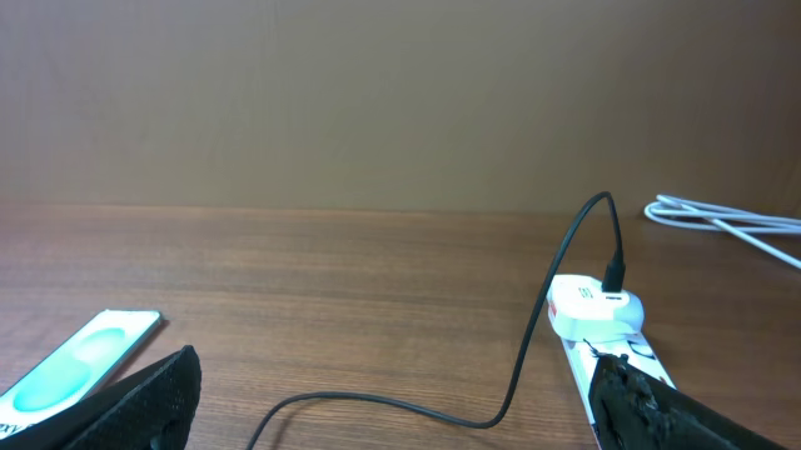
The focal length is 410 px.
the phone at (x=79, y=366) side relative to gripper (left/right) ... left
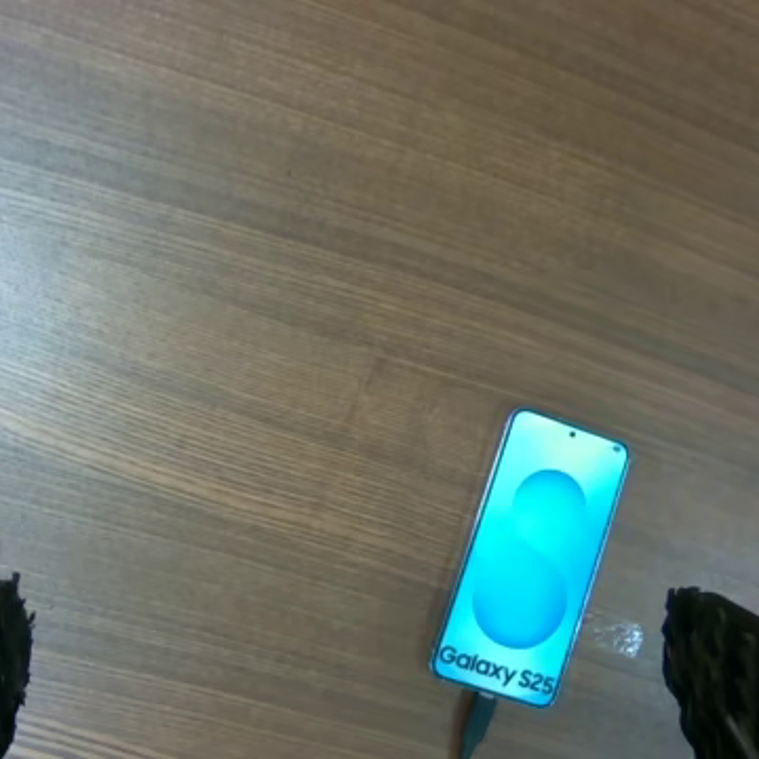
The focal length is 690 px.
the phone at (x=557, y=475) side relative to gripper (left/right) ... right
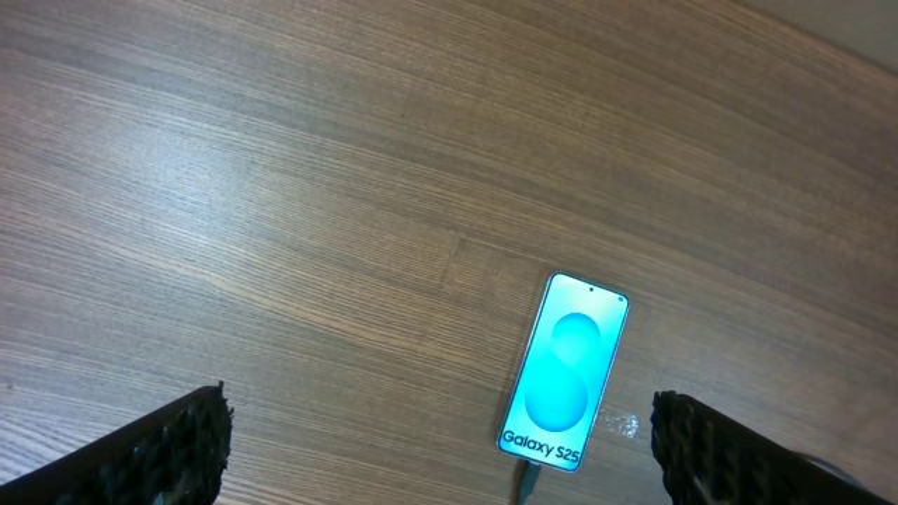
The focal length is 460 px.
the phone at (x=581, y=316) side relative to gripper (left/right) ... right
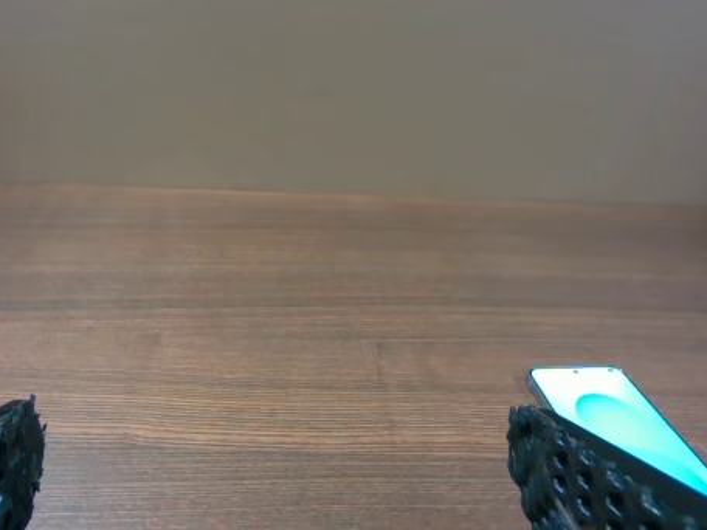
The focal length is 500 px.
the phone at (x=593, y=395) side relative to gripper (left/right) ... right
